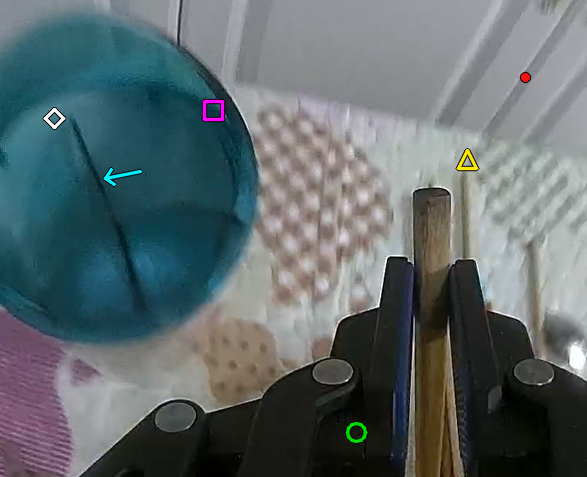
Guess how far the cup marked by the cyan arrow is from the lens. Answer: 218 millimetres
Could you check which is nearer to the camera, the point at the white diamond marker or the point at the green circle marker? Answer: The point at the green circle marker
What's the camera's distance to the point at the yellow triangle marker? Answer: 372 millimetres
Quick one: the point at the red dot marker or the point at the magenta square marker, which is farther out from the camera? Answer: The point at the red dot marker
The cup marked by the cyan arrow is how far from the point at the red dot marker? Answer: 569 millimetres
